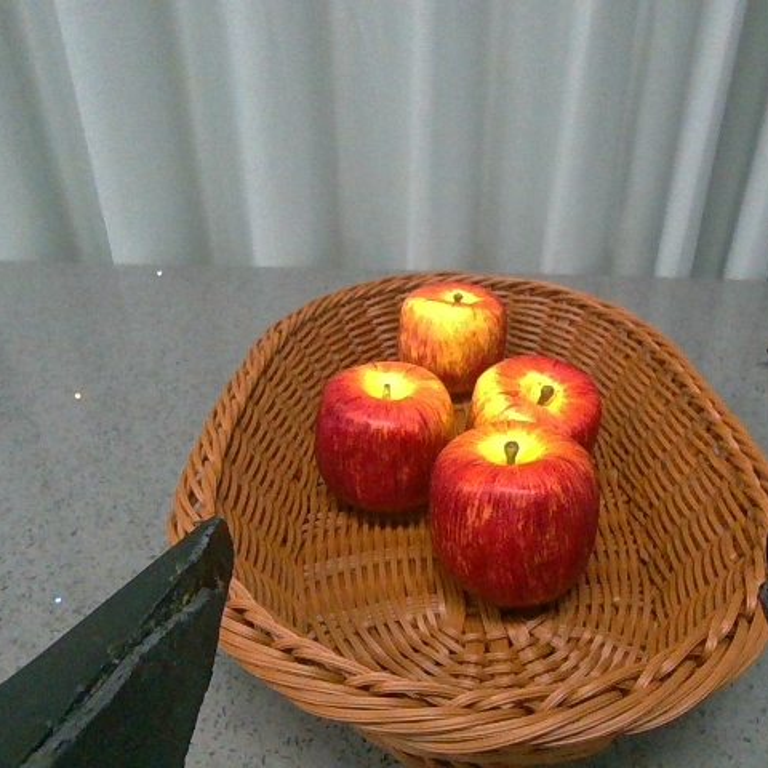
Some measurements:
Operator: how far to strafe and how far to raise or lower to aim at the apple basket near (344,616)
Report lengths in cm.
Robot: 4.4 cm to the left, then 13.9 cm down
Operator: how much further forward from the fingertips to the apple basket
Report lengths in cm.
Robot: around 10.2 cm
